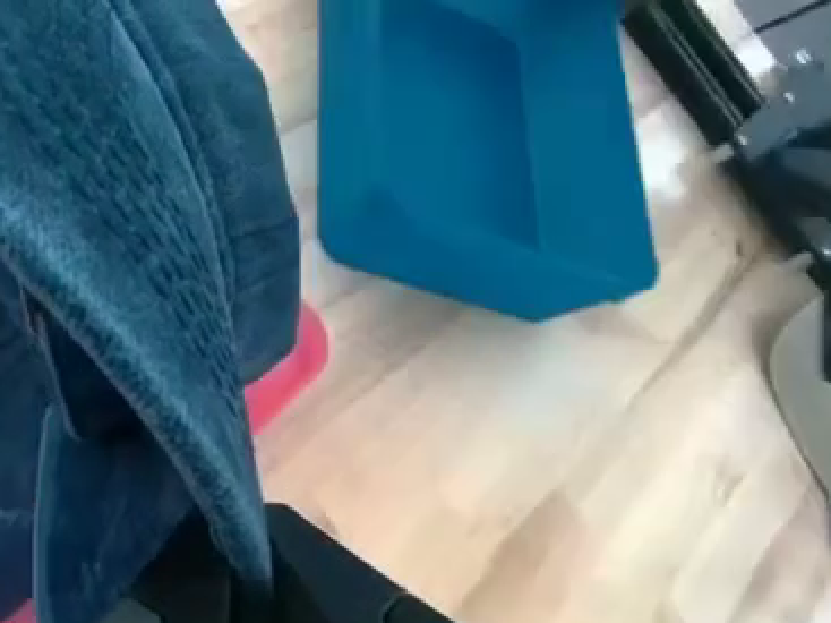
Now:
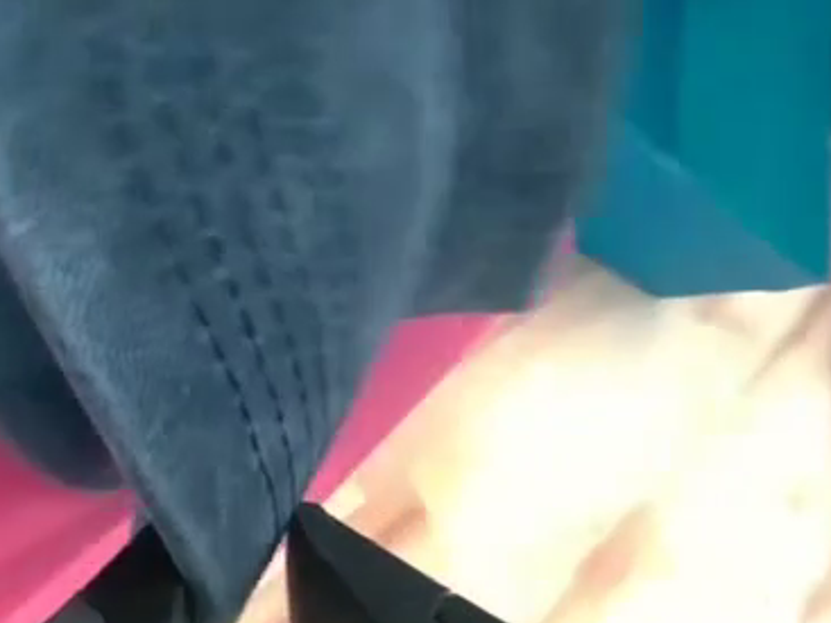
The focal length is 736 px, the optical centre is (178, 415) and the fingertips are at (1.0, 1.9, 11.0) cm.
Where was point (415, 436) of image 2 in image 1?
[317, 466]
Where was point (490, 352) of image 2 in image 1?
[378, 392]
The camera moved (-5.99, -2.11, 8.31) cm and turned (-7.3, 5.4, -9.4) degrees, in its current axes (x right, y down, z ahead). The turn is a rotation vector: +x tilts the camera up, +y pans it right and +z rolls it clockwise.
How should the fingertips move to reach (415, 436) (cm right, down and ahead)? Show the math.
Match in image 1: (317, 466)
Lens distortion: small
Corrected for the turn = (317, 466) rotated by (7.3, -5.4, 9.4) degrees = (244, 388)
Shift in x = 244 - 415 = -171 px
Pixels from centre = 244 - 178 = 66 px
Depth = (focal length × move right - pixels from centre × move ahead) / shift = (736 × (-5.99) - 66 × 8.31) / (-171) = (-4408.64 - 548.46) / (-171) = -4957.1 / (-171) = 29.0 cm
Right of the camera = (x - centre x) × depth / focal length = (415 - 178) × 29.0 / 736 = 9.3 cm
Down from the camera = (y - centre y) × depth / focal length = (436 - 415) × 29.0 / 736 = 0.8 cm
Offset = (right, down, depth) - fingertips = (9.3, 0.8, 29.0) - (1.0, 1.9, 11.0) = (8.3, -1.1, 18.0) cm
If I closed now, would that point be between the fingertips? no
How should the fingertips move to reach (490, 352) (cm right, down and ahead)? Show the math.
Match in image 1: (378, 392)
Lens distortion: small
Corrected for the turn = (378, 392) rotated by (7.3, -5.4, 9.4) degrees = (316, 326)
Shift in x = 316 - 490 = -174 px
Pixels from centre = 316 - 178 = 138 px
Depth = (focal length × move right - pixels from centre × move ahead) / shift = (736 × (-5.99) - 138 × 8.31) / (-174) = (-4408.64 - 1146.78) / (-174) = -5555.42 / (-174) = 31.9 cm
Right of the camera = (x - centre x) × depth / focal length = (490 - 178) × 31.9 / 736 = 13.5 cm
Down from the camera = (y - centre y) × depth / focal length = (352 - 415) × 31.9 / 736 = -2.7 cm
Offset = (right, down, depth) - fingertips = (13.5, -2.7, 31.9) - (1.0, 1.9, 11.0) = (12.5, -4.6, 20.9) cm
If I closed now, would that point be between the fingertips? no
